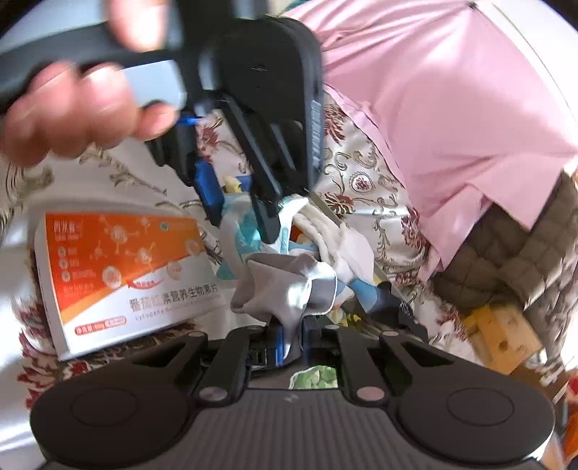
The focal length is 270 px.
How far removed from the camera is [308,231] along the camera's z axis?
295 mm

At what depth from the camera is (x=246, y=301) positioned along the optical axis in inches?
4.99

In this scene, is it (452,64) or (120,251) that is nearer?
(120,251)

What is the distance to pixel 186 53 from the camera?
3.38 inches

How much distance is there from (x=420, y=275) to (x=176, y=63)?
2.294 feet

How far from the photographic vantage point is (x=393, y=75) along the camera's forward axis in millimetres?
802

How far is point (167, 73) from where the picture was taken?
8.2 cm

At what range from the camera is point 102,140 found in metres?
0.069

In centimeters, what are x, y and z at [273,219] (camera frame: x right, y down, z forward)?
(-1.2, -2.1, 17.4)

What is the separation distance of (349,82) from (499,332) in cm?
95.0

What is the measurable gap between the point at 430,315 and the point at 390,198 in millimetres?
294

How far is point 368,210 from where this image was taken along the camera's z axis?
55.7 centimetres

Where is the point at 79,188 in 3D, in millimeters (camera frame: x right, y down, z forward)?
(-165, -49, 155)

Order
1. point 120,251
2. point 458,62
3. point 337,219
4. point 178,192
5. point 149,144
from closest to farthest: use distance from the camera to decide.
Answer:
1. point 120,251
2. point 149,144
3. point 178,192
4. point 337,219
5. point 458,62

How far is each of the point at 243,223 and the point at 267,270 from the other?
0.067 meters

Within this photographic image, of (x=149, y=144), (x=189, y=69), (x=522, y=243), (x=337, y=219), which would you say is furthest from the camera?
(x=522, y=243)

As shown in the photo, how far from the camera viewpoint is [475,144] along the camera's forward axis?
2.670 ft

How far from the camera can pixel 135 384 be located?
2.09 inches

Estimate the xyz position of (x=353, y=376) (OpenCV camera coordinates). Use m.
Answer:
(0.016, 0.032, 0.062)

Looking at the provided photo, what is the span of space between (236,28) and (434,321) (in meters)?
0.610

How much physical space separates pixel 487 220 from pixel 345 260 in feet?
2.180

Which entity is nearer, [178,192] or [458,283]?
[178,192]

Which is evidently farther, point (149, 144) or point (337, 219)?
point (337, 219)
